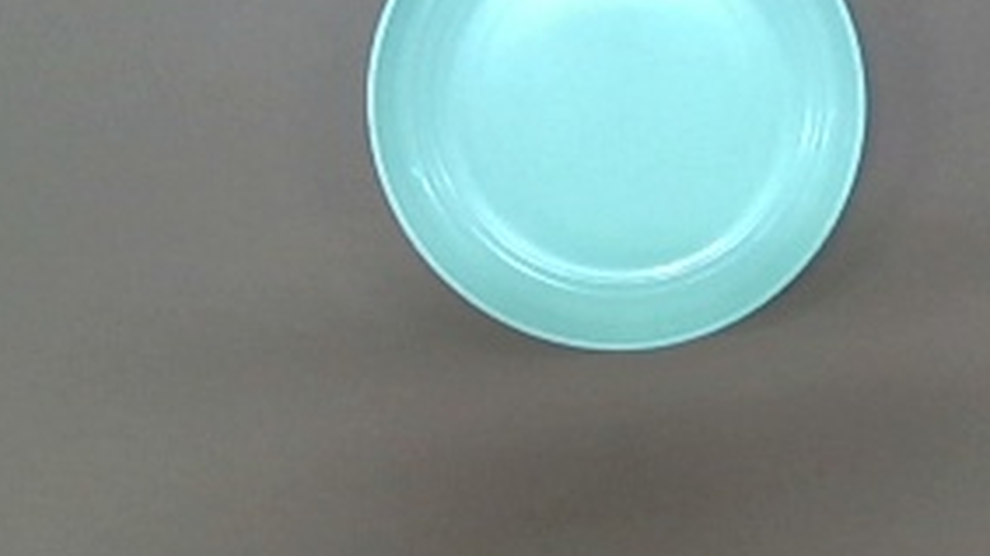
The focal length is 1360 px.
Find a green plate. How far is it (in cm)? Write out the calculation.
Location: (620, 68)
Edges: (369, 101), (862, 101)
Apparent size = 862 - 369 = 493 px
True size: about 19.5 cm
Distance from the camera = focal length * true size / apparent size = 1360 * 19.5 / 493 = 53.8 cm
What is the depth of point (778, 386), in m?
0.58
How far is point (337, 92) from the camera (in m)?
0.56
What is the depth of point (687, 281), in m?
0.56
